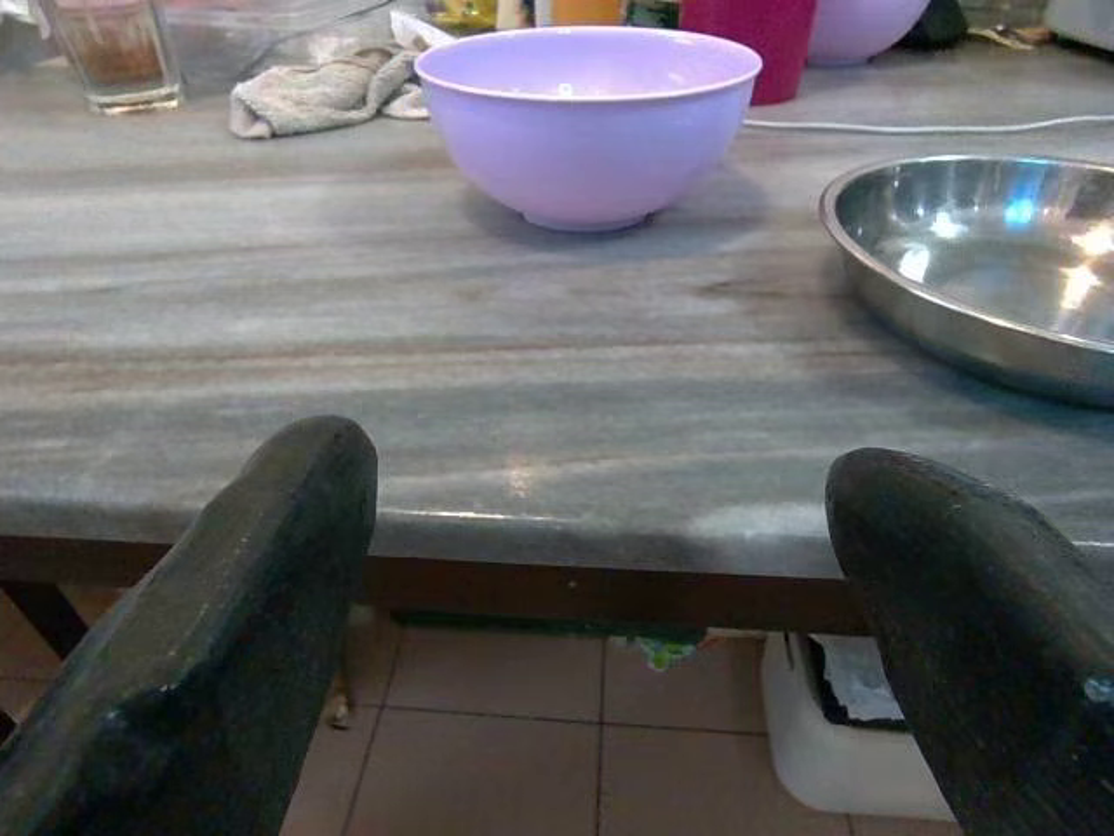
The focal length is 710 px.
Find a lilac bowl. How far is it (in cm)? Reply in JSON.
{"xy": [587, 119], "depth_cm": 23.7}
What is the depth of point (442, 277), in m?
0.268
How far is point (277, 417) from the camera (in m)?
0.203
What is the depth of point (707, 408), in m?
0.202
